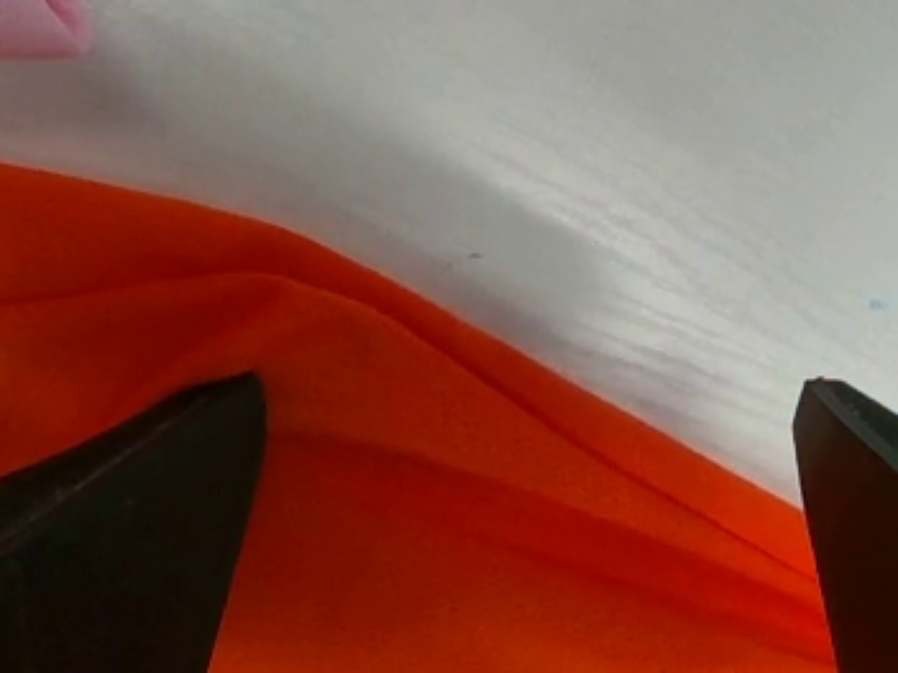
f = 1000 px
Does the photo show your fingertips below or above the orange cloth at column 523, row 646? above
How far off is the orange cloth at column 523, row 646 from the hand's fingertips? 52 millimeters
